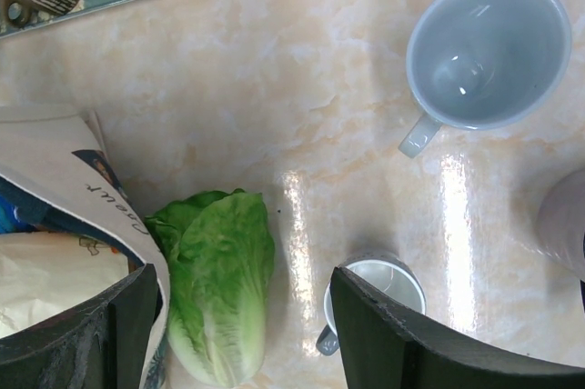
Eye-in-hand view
To push the light blue mug off the farther of the photo's left and right edges, which side of it do I poke, left or right? Return JSON.
Answer: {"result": "right"}
To help a person at the camera spot the lettuce, should I tell them it's left or right of the light blue mug? Return JSON.
Answer: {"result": "left"}
Which of the light blue mug or the lettuce has the larger y coordinate if y increases downward in the image? Return JSON.
Answer: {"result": "the lettuce"}
If a printer prints this photo starting from its top edge, which of the light blue mug or the lettuce gets printed first? Return JSON.
Answer: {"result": "the light blue mug"}
